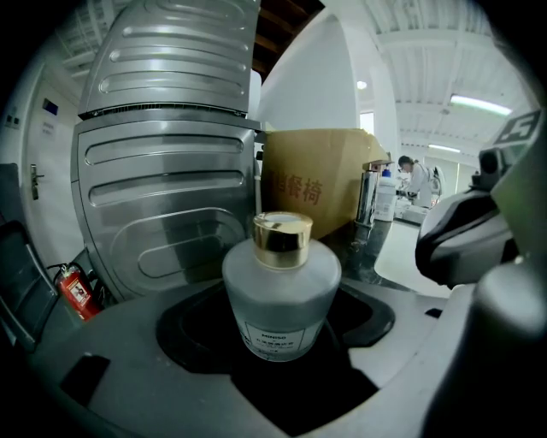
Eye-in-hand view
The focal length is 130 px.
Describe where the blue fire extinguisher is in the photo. The fire extinguisher is red, not blue, and it's at the left side of the photo.
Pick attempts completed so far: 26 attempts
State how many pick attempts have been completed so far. 26 attempts
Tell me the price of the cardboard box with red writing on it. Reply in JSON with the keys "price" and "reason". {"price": null, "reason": "The photo doesn't show what the box cost, so I can't tell."}
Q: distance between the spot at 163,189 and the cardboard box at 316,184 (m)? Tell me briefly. Roughly 0.455 m.
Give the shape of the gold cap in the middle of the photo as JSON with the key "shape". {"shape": "cylindrical"}
